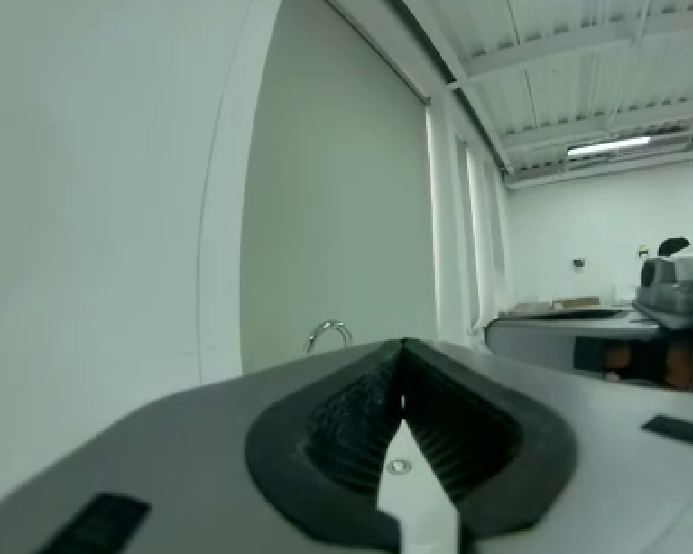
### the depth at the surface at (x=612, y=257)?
Roughly 121.6 in.

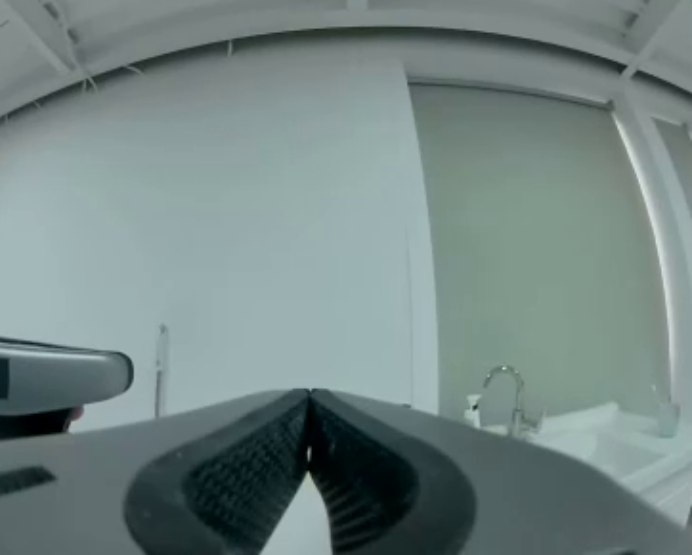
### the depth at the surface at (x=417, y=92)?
Roughly 55.4 in.

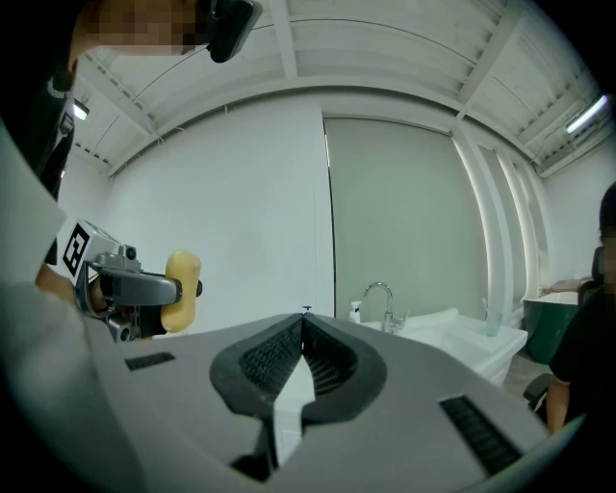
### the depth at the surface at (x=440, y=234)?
Roughly 35.0 in.

